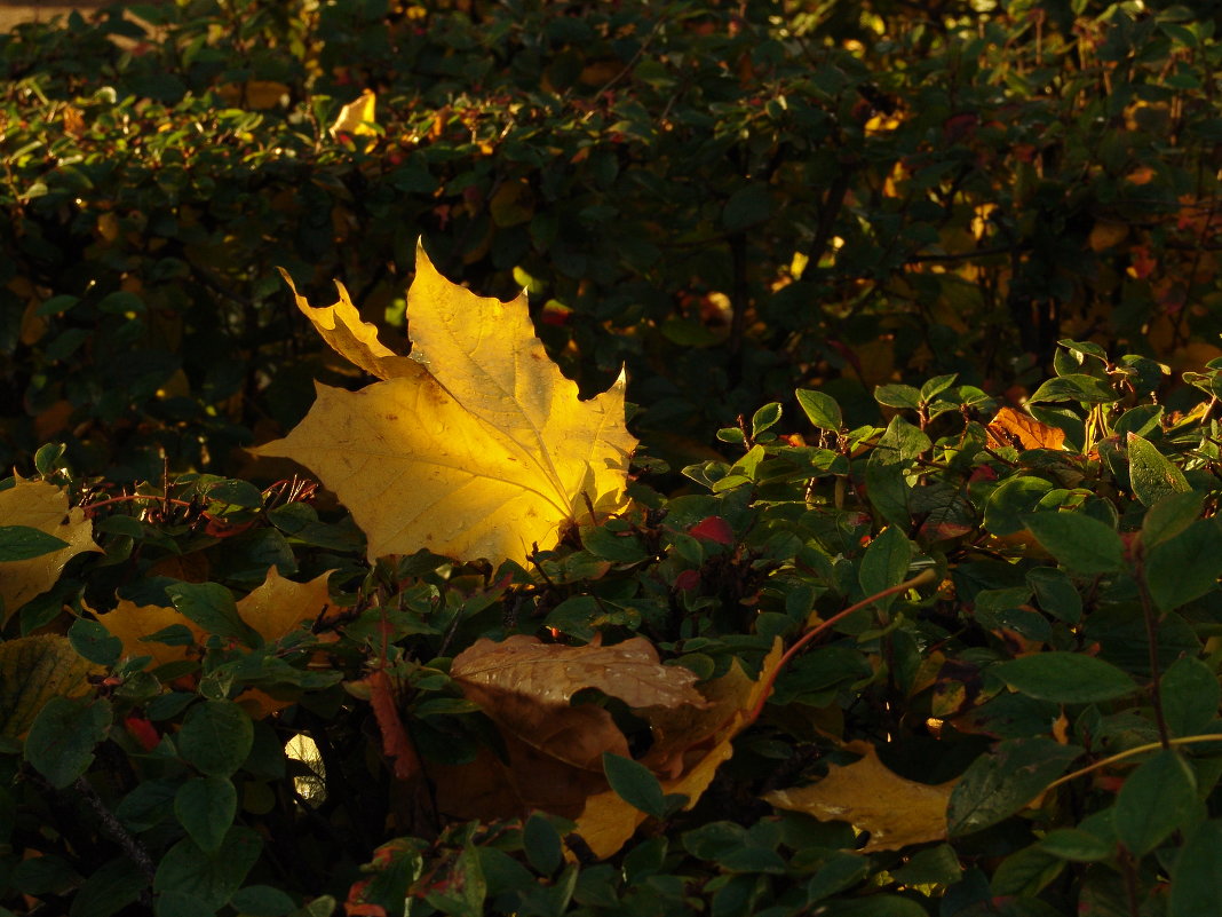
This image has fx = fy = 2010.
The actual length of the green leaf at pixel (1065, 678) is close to four centimetres.
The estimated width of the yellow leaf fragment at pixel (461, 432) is thirteen centimetres.
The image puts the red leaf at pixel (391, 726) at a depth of sixty-four centimetres.
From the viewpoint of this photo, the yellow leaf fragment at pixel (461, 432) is seventy-nine centimetres away.
